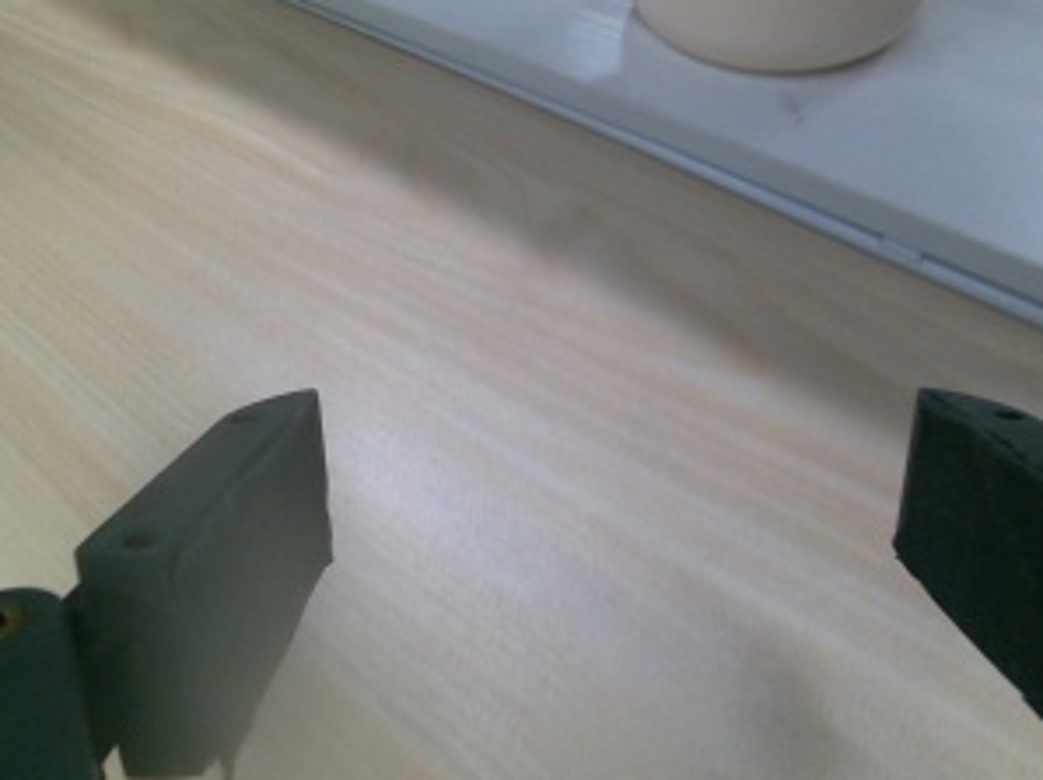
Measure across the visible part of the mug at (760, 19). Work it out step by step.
True span ~ 7.1 cm
Edge pixels: (642, 19), (911, 19)
Span in pixels = 911 - 642 = 269 px
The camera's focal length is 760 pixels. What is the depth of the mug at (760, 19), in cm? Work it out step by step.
Distance from the camera = focal length * true span / span in pixels = 760 * 7.1 / 269 = 20.1 cm
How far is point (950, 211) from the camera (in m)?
0.173
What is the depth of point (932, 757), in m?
0.123
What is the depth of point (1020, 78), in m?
0.202
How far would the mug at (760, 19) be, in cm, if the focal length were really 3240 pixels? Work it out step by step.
Distance from the camera = focal length * true span / span in pixels = 3240 * 7.1 / 269 = 85.5 cm
